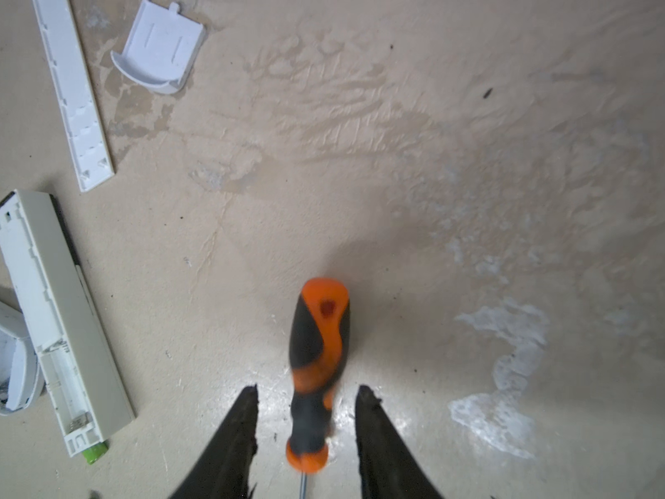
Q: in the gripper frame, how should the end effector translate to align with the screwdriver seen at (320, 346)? Getting the TCP in line with the screwdriver seen at (320, 346) takes 0.7 centimeters to the right and 0.5 centimeters up.
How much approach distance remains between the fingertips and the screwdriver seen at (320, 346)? Only counting the approach direction, the screwdriver seen at (320, 346) is forward of the fingertip plane by 2.1 centimeters.
